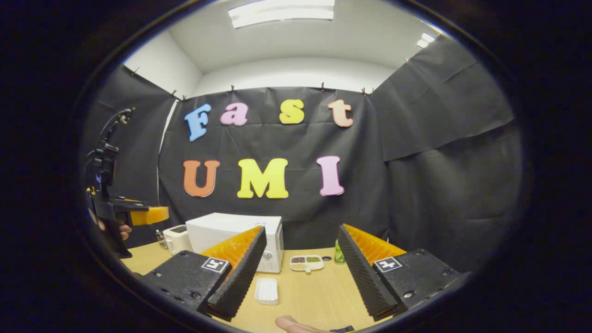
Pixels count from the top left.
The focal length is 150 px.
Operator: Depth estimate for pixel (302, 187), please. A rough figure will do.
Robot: 96 centimeters.
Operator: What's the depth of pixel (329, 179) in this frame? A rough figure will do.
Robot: 97 centimeters.
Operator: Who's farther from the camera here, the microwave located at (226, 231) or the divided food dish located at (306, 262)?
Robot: The divided food dish.
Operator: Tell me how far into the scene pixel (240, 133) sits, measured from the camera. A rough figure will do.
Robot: 101 centimeters.
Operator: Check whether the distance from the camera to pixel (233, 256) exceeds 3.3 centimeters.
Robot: Yes.
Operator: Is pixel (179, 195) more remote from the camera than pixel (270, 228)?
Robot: Yes.
